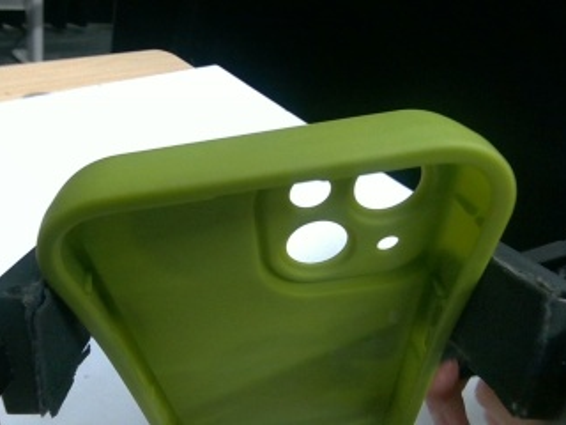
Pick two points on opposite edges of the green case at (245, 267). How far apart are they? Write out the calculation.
Real size: about 8.1 cm
Endpoints: (41, 267), (485, 267)
Apparent size = 485 - 41 = 444 px
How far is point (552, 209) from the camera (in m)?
0.657
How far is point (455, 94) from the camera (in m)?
0.736
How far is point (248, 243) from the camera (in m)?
0.076
